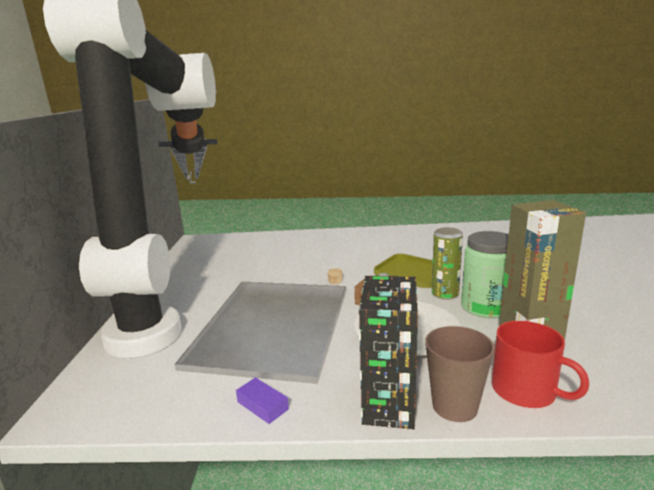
Of the point at 424,378 and the cup at 457,377, which sits deeper in the scene?
Options: the point at 424,378 | the cup at 457,377
the point at 424,378
The tray at 268,333 is how far from the cup at 457,377?
Options: 35.6 cm | 17.3 cm
35.6 cm
How far from the camera would you say the mug at 532,370 is?
Options: 243.5 cm | 500.3 cm | 57.7 cm | 118.5 cm
57.7 cm
How far apart, point to point, are the point at 538,334 and the mug at 532,370?
Options: 7.7 cm | 4.3 cm
7.7 cm
Quick one: depth of the tray at 268,333?
Options: 36.6 cm | 78.6 cm
78.6 cm
Determine whether the point at 39,477 is located at a distance greater than 200 cm from the camera.
Options: Yes | No
No
The point at 569,277 vs the point at 203,298: is the first one nearer the camera?
Options: No | Yes
Yes
distance camera the point at 465,306
Options: 48.8 cm | 82.9 cm
82.9 cm
